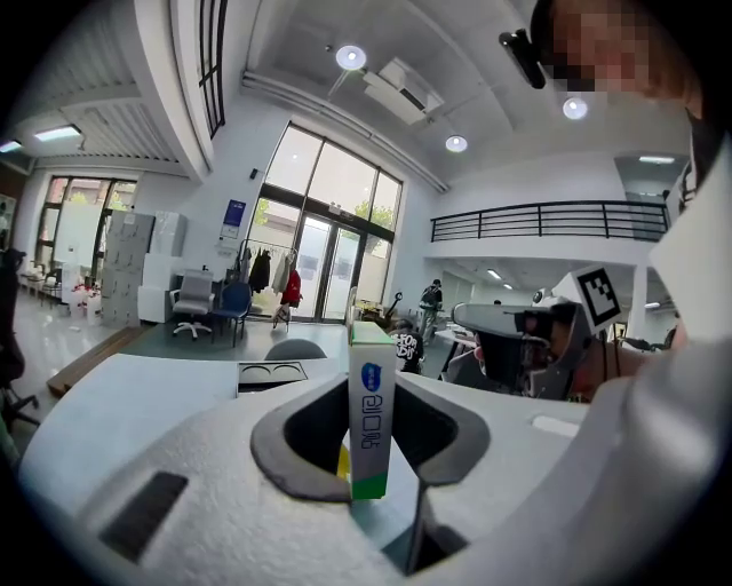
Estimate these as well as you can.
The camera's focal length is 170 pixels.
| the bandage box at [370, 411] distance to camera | 106 millimeters |
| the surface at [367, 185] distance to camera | 4318 millimeters |
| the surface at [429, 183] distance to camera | 4945 millimeters |
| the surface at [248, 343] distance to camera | 2158 millimeters |
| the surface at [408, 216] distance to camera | 4811 millimeters |
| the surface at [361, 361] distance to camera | 107 millimeters |
